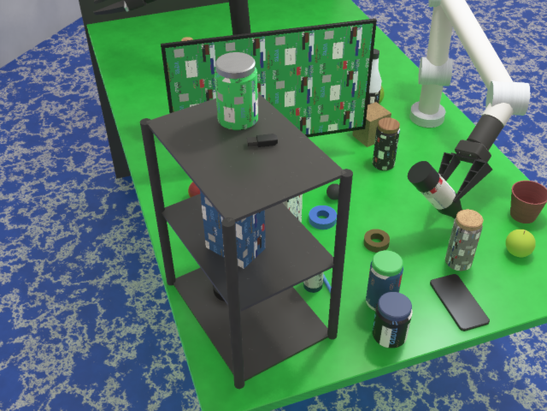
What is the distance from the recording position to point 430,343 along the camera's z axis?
139.8cm

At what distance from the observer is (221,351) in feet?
4.52

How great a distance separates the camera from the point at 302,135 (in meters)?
1.19

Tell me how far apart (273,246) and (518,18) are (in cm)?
339.9

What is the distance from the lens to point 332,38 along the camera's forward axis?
1.61 m

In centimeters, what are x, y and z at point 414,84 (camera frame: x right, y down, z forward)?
(45.5, -39.1, 215.1)

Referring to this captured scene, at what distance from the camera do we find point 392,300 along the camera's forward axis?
1.35 meters

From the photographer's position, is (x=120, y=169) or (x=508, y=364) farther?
(x=120, y=169)

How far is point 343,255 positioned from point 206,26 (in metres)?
1.48

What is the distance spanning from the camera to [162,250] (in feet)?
4.74

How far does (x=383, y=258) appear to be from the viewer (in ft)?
4.59

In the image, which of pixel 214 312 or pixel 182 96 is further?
pixel 182 96

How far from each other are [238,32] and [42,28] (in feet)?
7.73

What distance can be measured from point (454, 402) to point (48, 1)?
3.12m

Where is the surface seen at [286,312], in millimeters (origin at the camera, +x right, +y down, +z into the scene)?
(29, 233, 1454)

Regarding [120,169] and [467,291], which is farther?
[120,169]

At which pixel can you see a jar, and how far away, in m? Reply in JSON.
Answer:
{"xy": [384, 276], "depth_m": 1.382}

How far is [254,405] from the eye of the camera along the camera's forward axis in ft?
4.24
